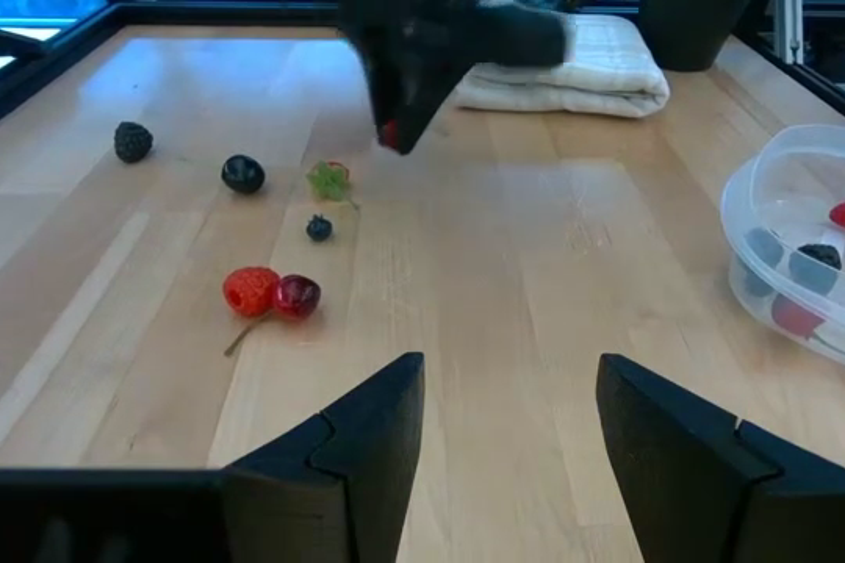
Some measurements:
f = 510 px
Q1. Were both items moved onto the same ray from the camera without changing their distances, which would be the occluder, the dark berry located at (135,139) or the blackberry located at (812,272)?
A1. the blackberry

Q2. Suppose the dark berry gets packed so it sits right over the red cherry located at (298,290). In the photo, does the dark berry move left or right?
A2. right

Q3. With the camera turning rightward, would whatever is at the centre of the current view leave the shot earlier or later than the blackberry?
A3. earlier

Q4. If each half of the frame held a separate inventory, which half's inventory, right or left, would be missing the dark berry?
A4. right

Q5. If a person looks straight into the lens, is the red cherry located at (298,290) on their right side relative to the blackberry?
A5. yes

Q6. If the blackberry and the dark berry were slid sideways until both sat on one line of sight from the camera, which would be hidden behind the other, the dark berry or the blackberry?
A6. the dark berry

